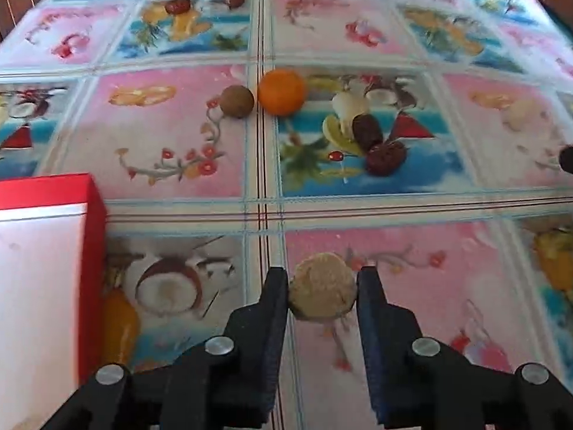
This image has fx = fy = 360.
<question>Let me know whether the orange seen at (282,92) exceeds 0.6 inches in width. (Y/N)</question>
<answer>Y</answer>
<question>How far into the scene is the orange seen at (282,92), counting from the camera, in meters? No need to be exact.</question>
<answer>0.22 meters or so.</answer>
